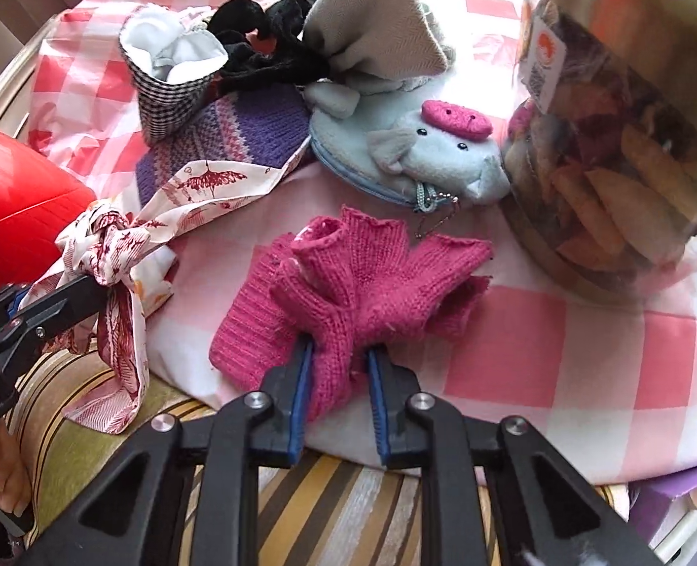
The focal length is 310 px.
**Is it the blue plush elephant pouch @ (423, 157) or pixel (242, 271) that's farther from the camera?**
pixel (242, 271)

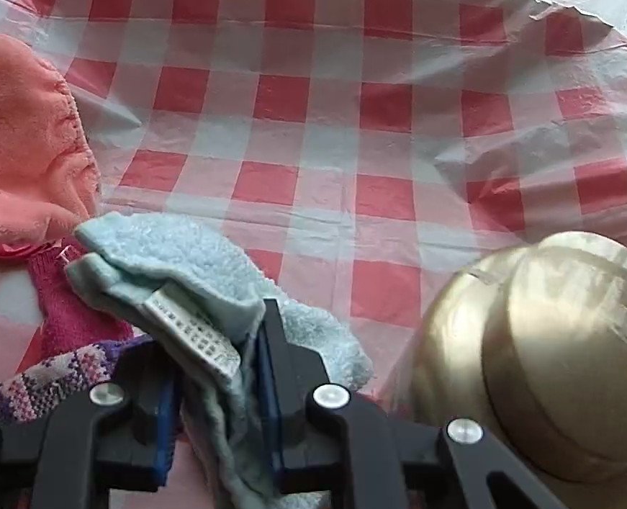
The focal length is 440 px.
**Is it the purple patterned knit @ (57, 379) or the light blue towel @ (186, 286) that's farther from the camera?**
the purple patterned knit

